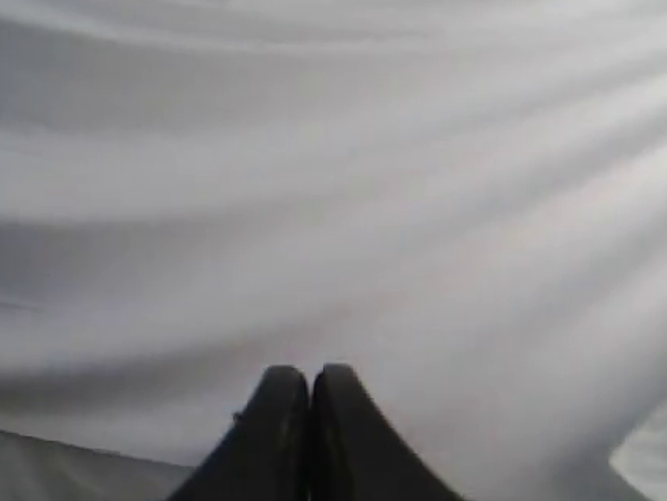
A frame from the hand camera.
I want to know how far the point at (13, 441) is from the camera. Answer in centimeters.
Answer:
114.9cm
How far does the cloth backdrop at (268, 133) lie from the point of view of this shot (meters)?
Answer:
1.035m
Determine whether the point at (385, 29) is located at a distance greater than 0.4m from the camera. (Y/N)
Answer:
Y
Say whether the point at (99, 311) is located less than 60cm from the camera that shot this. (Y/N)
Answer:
N
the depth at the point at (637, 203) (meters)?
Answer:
1.007m
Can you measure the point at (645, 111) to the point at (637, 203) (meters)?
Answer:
0.115m
